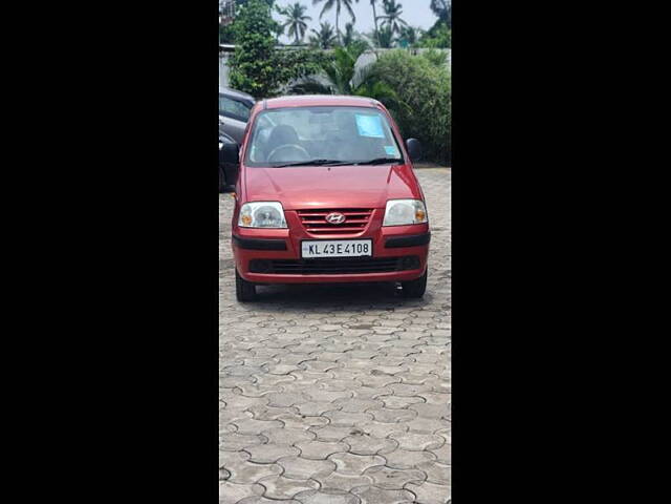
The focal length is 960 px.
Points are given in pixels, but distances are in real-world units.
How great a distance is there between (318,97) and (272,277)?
7.72 feet

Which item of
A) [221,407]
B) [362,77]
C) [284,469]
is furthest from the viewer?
[362,77]

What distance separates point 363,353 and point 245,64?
2261 cm

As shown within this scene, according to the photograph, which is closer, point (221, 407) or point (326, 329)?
point (221, 407)

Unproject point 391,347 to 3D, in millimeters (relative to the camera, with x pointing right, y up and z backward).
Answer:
(381, -645, -6543)

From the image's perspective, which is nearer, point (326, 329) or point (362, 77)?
point (326, 329)

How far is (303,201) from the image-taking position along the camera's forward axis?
7473mm

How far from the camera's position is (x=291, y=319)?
750cm

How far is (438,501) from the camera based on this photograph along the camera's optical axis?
3793 mm

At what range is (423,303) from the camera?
798 cm

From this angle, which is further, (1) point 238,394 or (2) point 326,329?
(2) point 326,329

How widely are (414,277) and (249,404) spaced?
284 cm

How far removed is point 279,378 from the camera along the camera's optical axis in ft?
19.0

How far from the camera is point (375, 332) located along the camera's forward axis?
7004mm

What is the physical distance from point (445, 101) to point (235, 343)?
733 inches

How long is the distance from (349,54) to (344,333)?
20.2 metres

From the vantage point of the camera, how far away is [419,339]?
22.1 ft

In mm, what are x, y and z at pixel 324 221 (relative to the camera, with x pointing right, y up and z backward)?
(-85, 239, -7430)

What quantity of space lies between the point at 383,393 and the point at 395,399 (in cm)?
14

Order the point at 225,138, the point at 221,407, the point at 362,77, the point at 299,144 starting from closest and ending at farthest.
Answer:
1. the point at 221,407
2. the point at 299,144
3. the point at 225,138
4. the point at 362,77

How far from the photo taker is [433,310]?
25.4 feet

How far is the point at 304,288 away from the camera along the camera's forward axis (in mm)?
8797

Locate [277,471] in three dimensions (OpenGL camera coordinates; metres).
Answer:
(-0.25, -0.95, -4.16)
